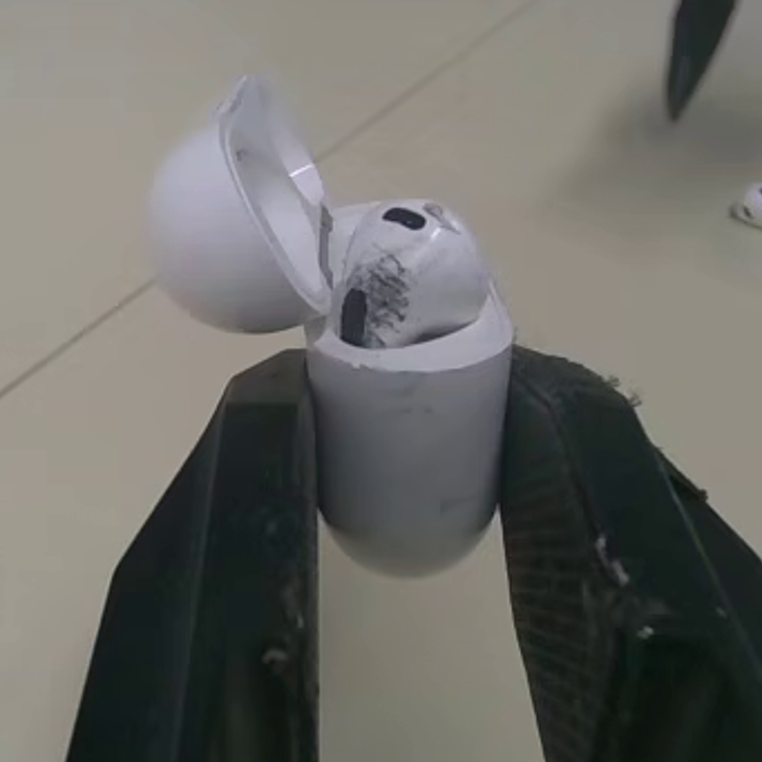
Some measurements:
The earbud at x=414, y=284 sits 8cm from the camera.
